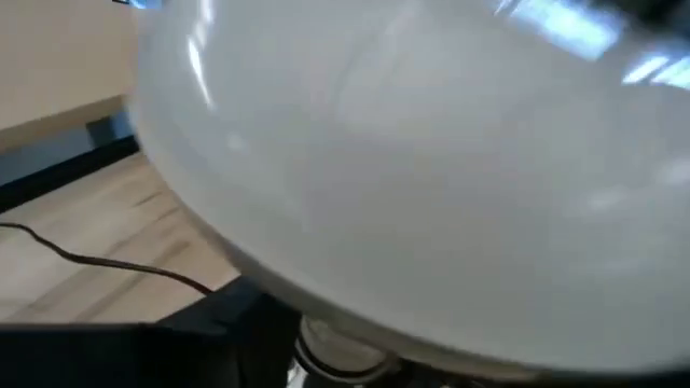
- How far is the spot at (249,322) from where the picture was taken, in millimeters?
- 63mm
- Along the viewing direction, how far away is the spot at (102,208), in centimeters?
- 42.5cm
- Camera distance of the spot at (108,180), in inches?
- 18.6in
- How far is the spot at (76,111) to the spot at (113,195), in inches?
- 5.8in
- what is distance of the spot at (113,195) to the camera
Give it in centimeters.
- 44.9cm
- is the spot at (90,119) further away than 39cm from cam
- yes
